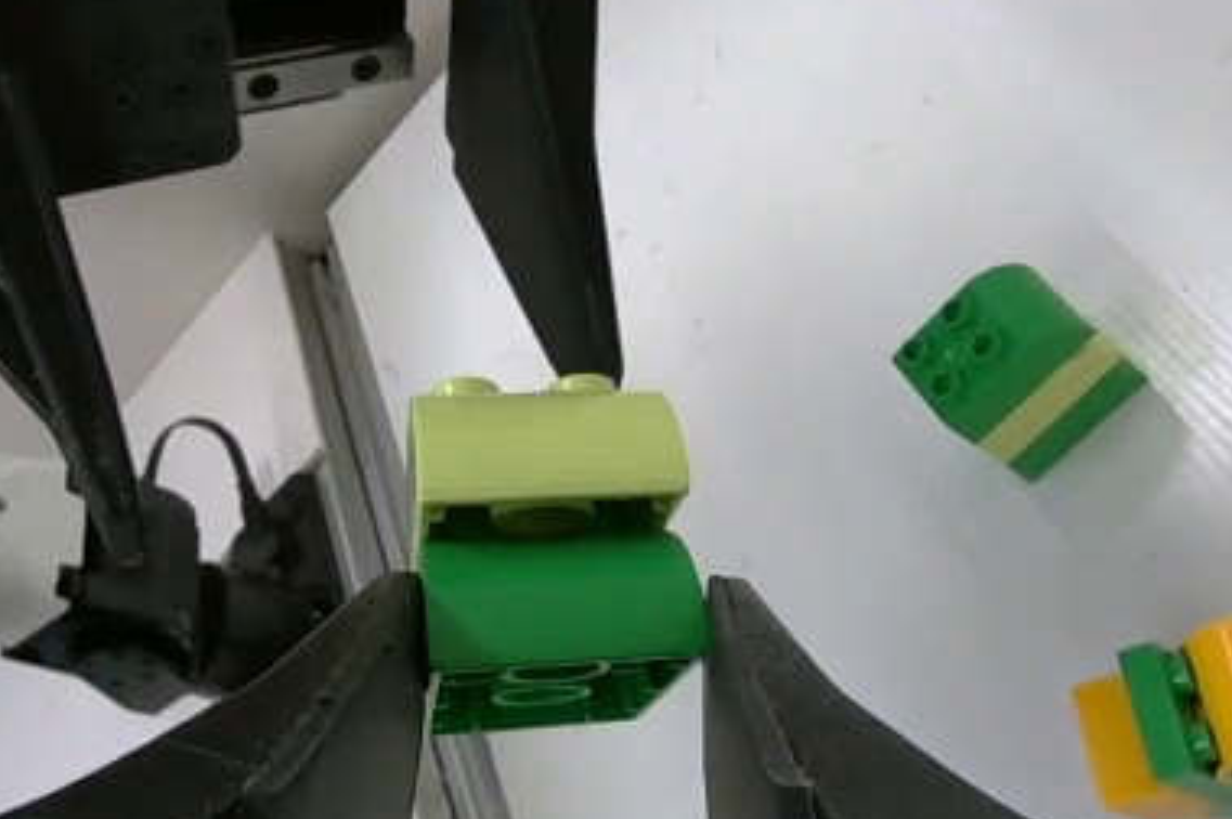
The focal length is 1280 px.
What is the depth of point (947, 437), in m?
0.43
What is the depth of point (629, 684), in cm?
15.8
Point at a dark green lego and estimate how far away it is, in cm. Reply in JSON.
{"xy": [1009, 365], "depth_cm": 35.8}
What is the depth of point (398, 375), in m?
0.67
